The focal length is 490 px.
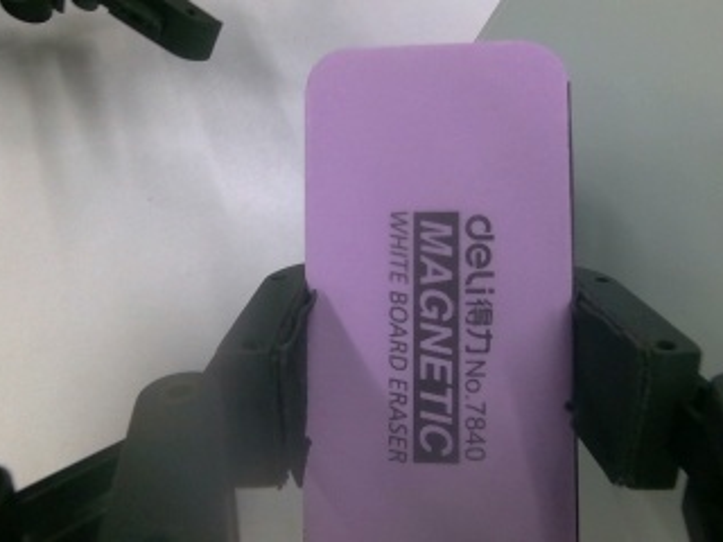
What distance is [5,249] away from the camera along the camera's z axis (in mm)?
223

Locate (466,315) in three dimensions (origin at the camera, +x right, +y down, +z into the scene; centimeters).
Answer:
(1.8, 0.8, 8.4)

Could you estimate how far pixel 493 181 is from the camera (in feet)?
0.277

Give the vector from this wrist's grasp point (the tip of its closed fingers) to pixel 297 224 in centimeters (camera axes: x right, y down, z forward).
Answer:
(-4.6, -2.9, 12.6)

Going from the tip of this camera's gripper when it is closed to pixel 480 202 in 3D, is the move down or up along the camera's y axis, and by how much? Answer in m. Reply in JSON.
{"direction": "up", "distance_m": 0.018}

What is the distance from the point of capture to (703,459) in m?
0.061

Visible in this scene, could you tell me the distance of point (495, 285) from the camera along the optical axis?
0.276 ft

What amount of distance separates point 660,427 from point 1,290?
9.53 inches

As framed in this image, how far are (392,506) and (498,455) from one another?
2.1 centimetres

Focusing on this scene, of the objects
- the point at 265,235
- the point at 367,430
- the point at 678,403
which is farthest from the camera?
the point at 265,235

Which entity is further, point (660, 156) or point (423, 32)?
point (423, 32)

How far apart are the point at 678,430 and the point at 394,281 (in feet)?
0.159

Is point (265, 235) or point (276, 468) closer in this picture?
point (276, 468)

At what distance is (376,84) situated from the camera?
9.0cm

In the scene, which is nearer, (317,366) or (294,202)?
(317,366)

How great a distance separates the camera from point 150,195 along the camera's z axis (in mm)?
242

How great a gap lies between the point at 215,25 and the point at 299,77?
0.099 m

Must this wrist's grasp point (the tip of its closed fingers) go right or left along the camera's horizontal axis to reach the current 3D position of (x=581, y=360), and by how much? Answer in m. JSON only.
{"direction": "right", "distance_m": 0.021}

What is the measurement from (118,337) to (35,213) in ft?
0.260

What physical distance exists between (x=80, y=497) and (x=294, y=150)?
220 millimetres

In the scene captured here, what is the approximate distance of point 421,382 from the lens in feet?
0.280

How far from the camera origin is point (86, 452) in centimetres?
18.2

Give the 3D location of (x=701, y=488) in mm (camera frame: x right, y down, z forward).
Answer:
(45, 29, 62)

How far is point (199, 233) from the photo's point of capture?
0.233 metres

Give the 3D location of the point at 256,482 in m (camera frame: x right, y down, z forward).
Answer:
(-0.016, 0.032, 0.074)

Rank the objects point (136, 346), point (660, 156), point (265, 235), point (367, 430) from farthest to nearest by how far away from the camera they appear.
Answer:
point (265, 235) > point (136, 346) > point (660, 156) > point (367, 430)

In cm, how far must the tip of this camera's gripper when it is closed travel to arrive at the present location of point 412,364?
2.9
